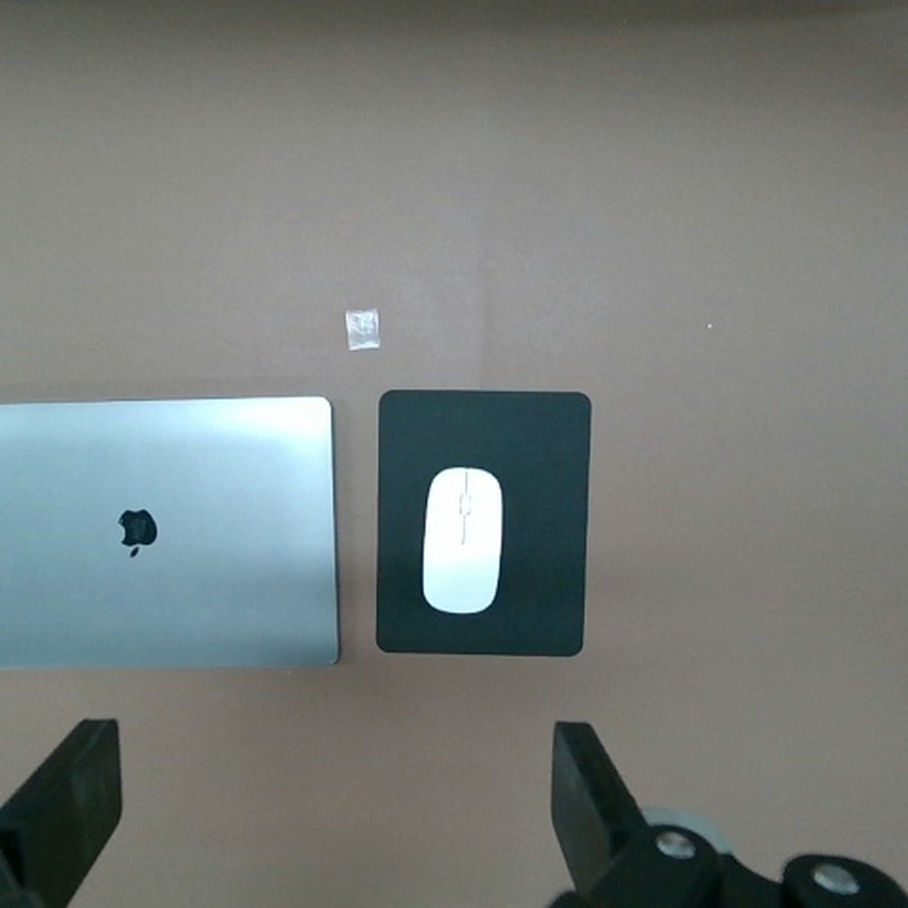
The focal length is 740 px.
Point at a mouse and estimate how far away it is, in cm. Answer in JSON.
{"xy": [462, 541], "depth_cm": 57.6}
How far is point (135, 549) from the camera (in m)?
0.58
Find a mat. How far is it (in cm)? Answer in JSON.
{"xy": [483, 428], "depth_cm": 56.9}
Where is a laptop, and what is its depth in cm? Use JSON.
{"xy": [142, 528], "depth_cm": 57.8}
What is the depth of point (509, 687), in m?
0.58
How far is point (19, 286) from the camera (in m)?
0.57
